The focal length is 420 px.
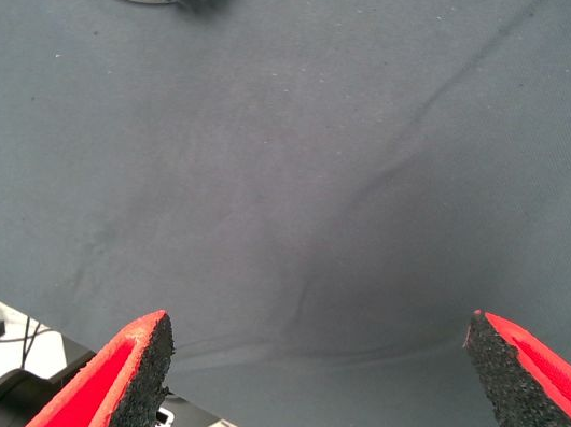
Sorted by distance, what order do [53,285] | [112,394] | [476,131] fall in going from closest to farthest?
[112,394]
[476,131]
[53,285]

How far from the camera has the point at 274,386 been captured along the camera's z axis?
0.767 feet

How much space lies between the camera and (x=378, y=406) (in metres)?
0.227

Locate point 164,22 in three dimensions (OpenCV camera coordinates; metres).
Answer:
(-0.058, -0.091, 0.199)

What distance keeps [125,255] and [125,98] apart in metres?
0.084

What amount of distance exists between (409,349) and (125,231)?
16.6 centimetres

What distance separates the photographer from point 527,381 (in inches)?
2.93

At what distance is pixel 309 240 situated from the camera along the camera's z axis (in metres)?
0.213

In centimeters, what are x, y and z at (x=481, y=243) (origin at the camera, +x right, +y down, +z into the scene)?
(9.5, 1.5, 20.1)

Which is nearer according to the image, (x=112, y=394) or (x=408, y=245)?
(x=112, y=394)

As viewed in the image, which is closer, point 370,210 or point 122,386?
point 122,386

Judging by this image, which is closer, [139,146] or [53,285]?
[139,146]

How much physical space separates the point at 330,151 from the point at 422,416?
155mm

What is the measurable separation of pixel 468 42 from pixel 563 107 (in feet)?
0.170

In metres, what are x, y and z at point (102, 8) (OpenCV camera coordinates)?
(-0.088, -0.099, 0.202)

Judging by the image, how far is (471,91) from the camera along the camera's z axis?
7.45 inches

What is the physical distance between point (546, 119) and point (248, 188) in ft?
0.466

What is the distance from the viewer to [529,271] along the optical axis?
201 mm

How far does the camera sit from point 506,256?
0.201m

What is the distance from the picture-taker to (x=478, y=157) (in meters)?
0.194

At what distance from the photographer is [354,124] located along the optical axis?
199 mm

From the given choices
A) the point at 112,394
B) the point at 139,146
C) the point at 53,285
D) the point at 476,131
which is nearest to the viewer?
the point at 112,394
